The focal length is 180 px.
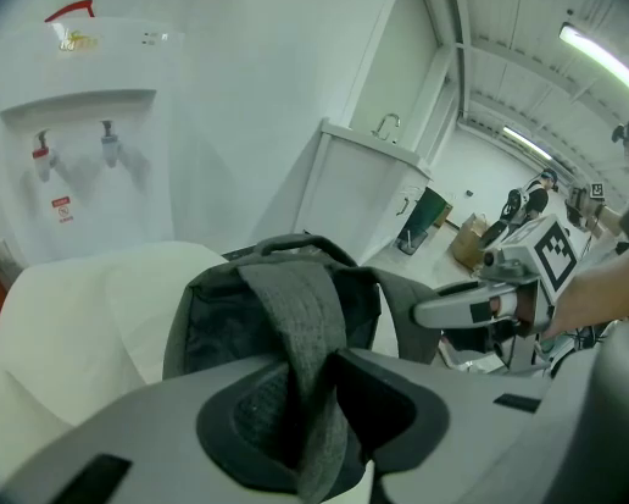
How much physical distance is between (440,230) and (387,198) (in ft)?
12.031

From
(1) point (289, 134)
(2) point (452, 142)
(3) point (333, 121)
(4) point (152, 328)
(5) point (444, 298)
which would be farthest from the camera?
(2) point (452, 142)

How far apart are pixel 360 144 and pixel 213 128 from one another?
1.977 feet

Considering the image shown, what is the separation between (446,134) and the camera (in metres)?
2.949

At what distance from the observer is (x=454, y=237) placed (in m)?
3.539

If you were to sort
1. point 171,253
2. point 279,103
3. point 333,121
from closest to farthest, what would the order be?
1. point 171,253
2. point 279,103
3. point 333,121

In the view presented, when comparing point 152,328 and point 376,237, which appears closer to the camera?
point 152,328

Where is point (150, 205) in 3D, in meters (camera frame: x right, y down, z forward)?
(-0.307, -0.088, 0.270)

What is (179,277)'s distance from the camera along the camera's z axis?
0.834 feet

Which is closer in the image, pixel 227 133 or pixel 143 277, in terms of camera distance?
pixel 143 277

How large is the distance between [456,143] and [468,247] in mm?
3498

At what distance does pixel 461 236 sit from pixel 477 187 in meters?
2.802

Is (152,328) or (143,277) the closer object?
(152,328)

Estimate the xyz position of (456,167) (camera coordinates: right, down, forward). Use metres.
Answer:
(3.778, -2.250, 3.917)

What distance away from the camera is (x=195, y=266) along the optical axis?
0.279m

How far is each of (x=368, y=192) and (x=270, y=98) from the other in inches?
22.43

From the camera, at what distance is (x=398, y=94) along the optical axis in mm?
1304

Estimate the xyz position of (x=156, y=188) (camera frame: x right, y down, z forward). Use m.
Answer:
(-0.287, -0.116, 0.263)

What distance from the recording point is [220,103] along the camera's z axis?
1.504 feet

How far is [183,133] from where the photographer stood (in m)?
0.440

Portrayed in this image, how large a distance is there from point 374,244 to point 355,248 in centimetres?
16.5

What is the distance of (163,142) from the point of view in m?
0.228

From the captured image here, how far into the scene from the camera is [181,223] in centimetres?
61.4
